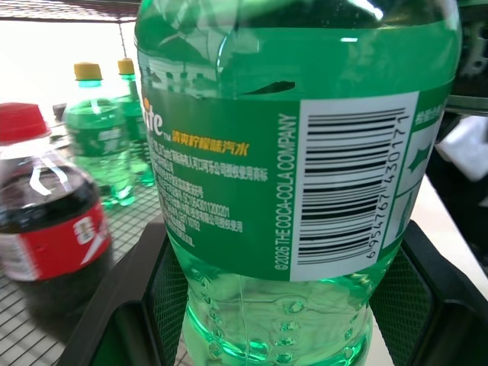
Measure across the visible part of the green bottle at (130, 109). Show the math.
True size ≈ 15.2 cm
Opposite edges: (121, 60), (145, 185)
Apparent size = √((145 − 121)² + (185 − 60)²) = 127 px
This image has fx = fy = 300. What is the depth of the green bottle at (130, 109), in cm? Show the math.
Distance = focal length × true size ÷ apparent size = 300 × 15.2 ÷ 127 = 35.9 cm
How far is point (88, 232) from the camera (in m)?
0.179
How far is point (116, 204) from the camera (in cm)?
33.9
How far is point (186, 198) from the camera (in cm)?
5.7
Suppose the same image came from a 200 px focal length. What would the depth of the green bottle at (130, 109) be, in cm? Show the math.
Distance = focal length × true size ÷ apparent size = 200 × 15.2 ÷ 127 = 23.9 cm
